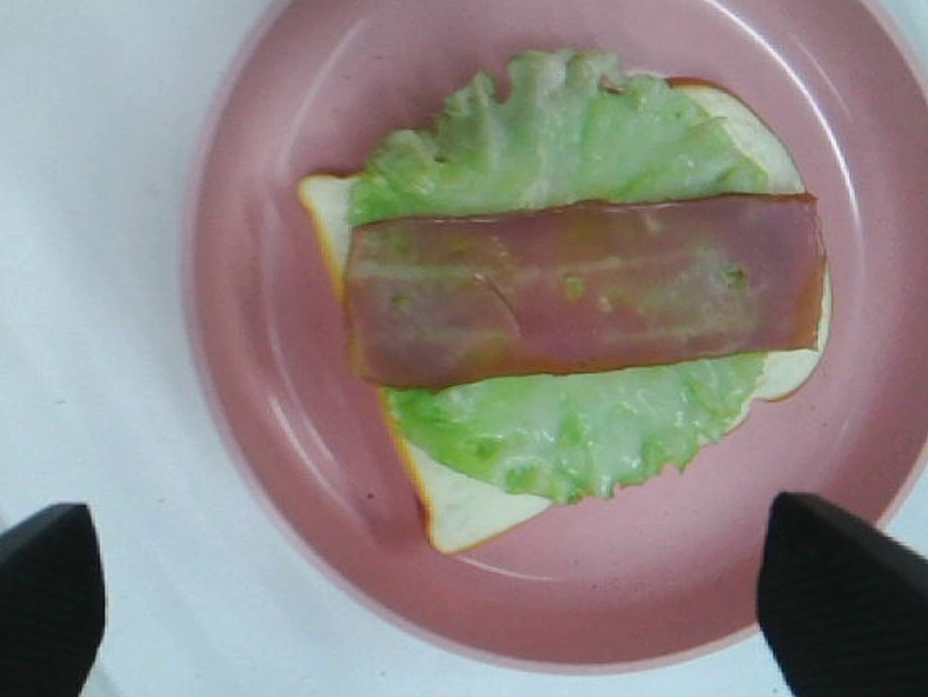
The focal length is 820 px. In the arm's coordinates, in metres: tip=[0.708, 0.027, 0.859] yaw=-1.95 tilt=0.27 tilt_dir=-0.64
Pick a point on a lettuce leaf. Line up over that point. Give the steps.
Lettuce leaf: pixel (580, 130)
Going straight down, the gripper lands at: (396, 421)
Offset right in the image: about 0.047 m
Offset up in the image: about 0.078 m
Image right, in the arm's axes = (cos(yaw), sin(yaw)) = (cos(-1.95), sin(-1.95)) = (-0.370, -0.929)
Image up, in the arm's axes = (-sin(yaw), cos(yaw)) = (0.929, -0.370)
Move = offset right * image right + offset up * image up = 0.047 * (-0.370, -0.929) + 0.078 * (0.929, -0.370) = (0.055, -0.073) m
New position = tip + move = (0.708, 0.027) + (0.055, -0.073) = (0.763, -0.046) m
Length of the move = sqrt(0.055^2 + (-0.073)^2) = 0.091 m
Already lined up (within 0.02 m)? 0.091 >= 0.02, so no
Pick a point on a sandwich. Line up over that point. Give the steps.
Sandwich: pixel (580, 369)
Going straight down, the gripper lands at: (396, 421)
Offset right in the image: about 0.049 m
Offset up in the image: about 0.015 m
Image right, in the arm's axes = (cos(yaw), sin(yaw)) = (cos(-1.95), sin(-1.95)) = (-0.370, -0.929)
Image up, in the arm's axes = (-sin(yaw), cos(yaw)) = (0.929, -0.370)
Move = offset right * image right + offset up * image up = 0.049 * (-0.370, -0.929) + 0.015 * (0.929, -0.370) = (-0.004, -0.051) m
New position = tip + move = (0.708, 0.027) + (-0.004, -0.051) = (0.704, -0.024) m
Length of the move = sqrt((-0.004)^2 + (-0.051)^2) = 0.051 m
Already lined up (within 0.02 m)? 0.051 >= 0.02, so no
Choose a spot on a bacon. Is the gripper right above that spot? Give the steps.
Bacon: pixel (585, 285)
Going straight down, the gripper lands at: (396, 421)
Offset right in the image: about 0.048 m
Offset up in the image: about 0.037 m
Image right, in the arm's axes = (cos(yaw), sin(yaw)) = (cos(-1.95), sin(-1.95)) = (-0.370, -0.929)
Image up, in the arm's axes = (-sin(yaw), cos(yaw)) = (0.929, -0.370)
Move = offset right * image right + offset up * image up = 0.048 * (-0.370, -0.929) + 0.037 * (0.929, -0.370) = (0.017, -0.058) m
New position = tip + move = (0.708, 0.027) + (0.017, -0.058) = (0.725, -0.031) m
Length of the move = sqrt(0.017^2 + (-0.058)^2) = 0.060 m
Lined up (within 0.02 m)? 0.060 >= 0.02, so no
